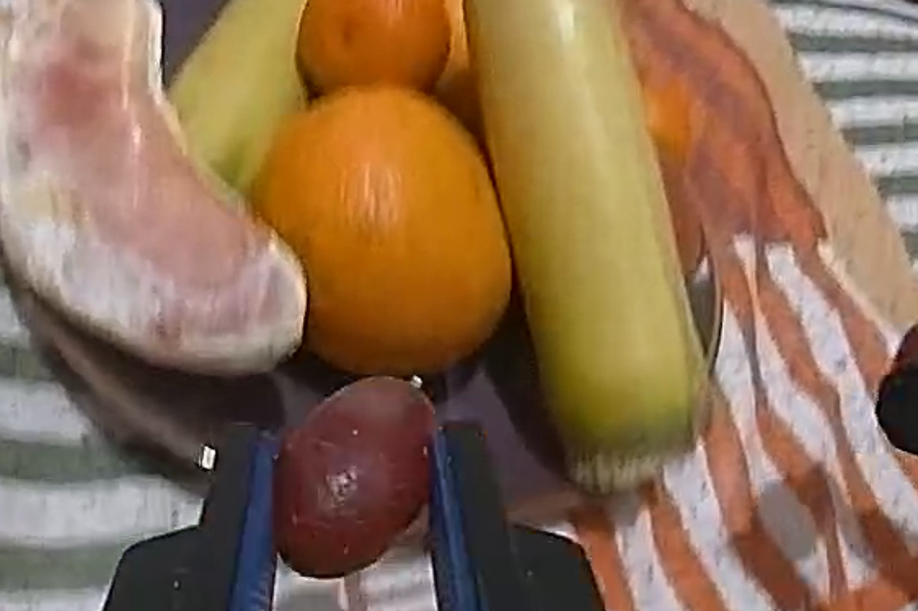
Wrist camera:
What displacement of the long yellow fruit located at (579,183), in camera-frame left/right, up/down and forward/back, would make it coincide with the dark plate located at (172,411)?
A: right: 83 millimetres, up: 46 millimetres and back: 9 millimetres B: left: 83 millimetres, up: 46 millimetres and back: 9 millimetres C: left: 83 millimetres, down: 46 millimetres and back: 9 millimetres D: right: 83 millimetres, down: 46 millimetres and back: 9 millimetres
C: left: 83 millimetres, down: 46 millimetres and back: 9 millimetres
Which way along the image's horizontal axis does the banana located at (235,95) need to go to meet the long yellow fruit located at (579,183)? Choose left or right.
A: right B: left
A: right
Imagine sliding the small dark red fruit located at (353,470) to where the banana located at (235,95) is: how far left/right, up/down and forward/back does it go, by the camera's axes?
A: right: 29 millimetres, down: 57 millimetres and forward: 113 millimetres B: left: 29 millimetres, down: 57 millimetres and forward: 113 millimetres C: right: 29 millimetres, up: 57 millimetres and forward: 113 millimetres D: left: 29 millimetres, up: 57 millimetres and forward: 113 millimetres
D: left: 29 millimetres, up: 57 millimetres and forward: 113 millimetres
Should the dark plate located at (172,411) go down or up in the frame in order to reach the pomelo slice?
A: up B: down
A: up
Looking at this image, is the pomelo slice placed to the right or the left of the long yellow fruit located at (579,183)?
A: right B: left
B: left
